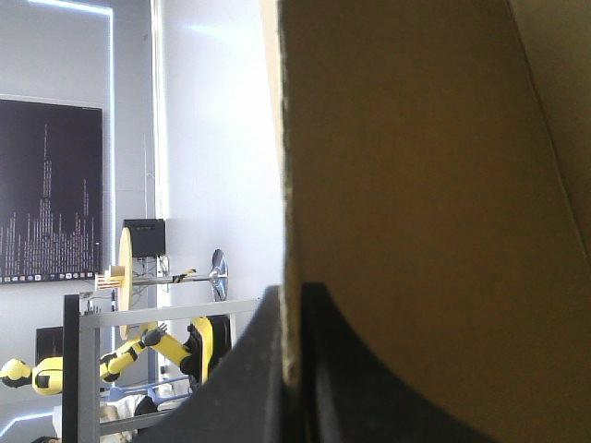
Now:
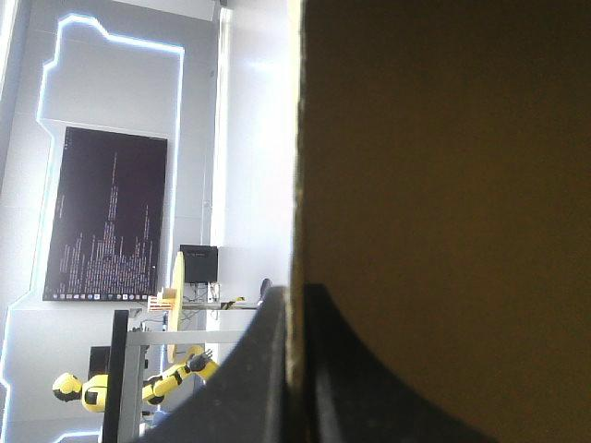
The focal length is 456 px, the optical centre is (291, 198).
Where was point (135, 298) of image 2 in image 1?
[79, 276]
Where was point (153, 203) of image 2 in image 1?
[92, 177]
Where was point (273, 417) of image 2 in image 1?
on the gripper
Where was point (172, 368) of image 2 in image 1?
[126, 345]
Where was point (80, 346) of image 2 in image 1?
[23, 329]
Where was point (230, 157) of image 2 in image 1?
[171, 126]
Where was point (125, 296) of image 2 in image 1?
[68, 275]
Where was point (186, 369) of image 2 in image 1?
[141, 345]
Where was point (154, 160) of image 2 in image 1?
[89, 131]
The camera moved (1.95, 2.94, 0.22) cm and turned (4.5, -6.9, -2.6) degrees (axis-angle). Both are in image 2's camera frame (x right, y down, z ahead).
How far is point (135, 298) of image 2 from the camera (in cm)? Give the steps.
Match in image 1: (79, 276)
Lens distortion: small
Corrected for the turn = (79, 276) rotated by (-4.5, 6.9, 2.6) degrees = (136, 301)
Shift in y = 301 - 298 = 3 px, too small to triangulate
Estimated depth ≈ 445.8 cm
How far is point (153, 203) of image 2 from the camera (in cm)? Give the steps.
Match in image 1: (92, 177)
Lens distortion: small
Corrected for the turn = (92, 177) rotated by (-4.5, 6.9, 2.6) degrees = (155, 206)
Shift in y = 206 - 203 = 3 px, too small to triangulate
Estimated depth ≈ 470.7 cm
